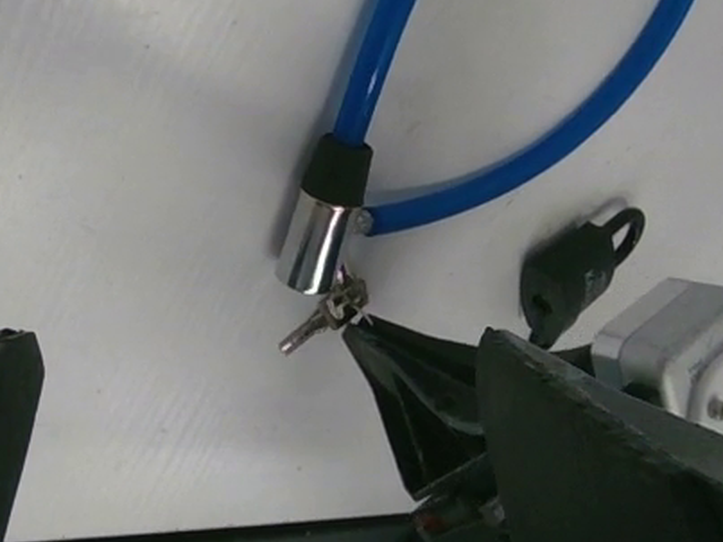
- is the surface at 404,18 more distant from the lens than the surface at 557,173
Return a boolean.
- False
- The surface at 501,133 — depth? Answer in metres. Roughly is fine.
- Approximately 0.38 m
- I'm wondering how far the surface at 540,103 is from the surface at 15,338. Answer in metres. Roughly is fine.
- Approximately 0.30 m
